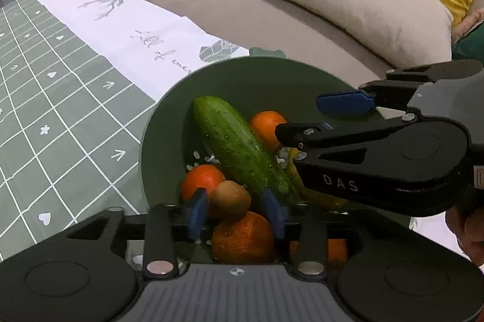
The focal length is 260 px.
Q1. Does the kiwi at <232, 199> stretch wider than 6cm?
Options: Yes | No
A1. No

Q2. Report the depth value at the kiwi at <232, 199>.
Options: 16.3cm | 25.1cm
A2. 16.3cm

